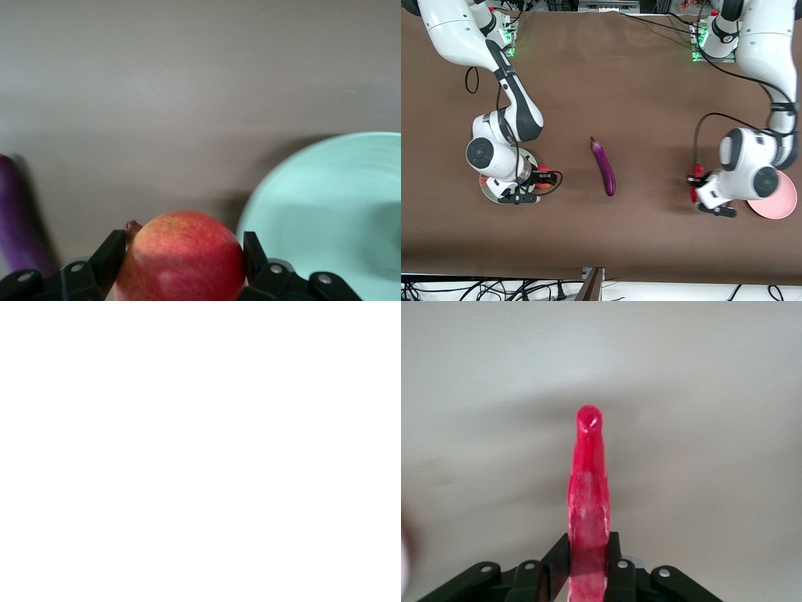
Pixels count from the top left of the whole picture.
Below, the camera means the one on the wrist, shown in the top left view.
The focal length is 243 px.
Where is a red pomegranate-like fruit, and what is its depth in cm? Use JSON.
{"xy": [181, 255], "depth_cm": 12.0}
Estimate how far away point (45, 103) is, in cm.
27.2
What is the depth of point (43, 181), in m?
0.287
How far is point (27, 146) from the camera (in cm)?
28.4
